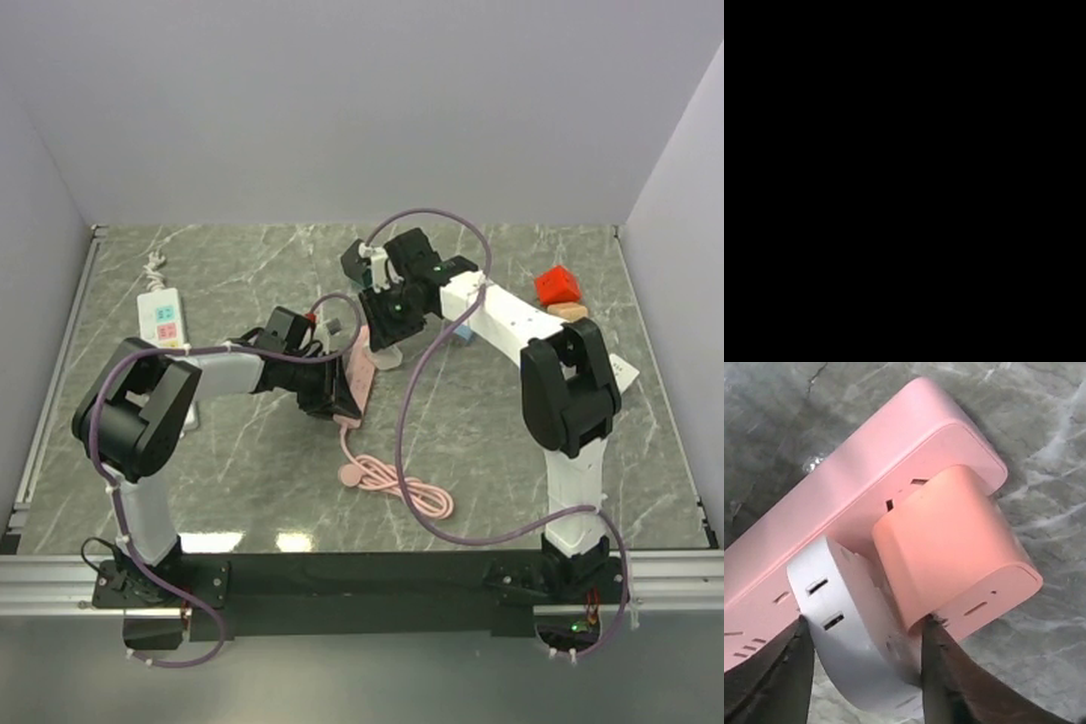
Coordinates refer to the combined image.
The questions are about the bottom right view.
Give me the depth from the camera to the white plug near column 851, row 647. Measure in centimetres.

13 cm

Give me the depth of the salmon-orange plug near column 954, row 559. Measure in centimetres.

15 cm

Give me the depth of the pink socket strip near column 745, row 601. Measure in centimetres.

18 cm

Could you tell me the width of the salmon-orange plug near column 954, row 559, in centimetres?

4 cm

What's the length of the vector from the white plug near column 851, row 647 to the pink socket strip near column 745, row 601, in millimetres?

65 mm

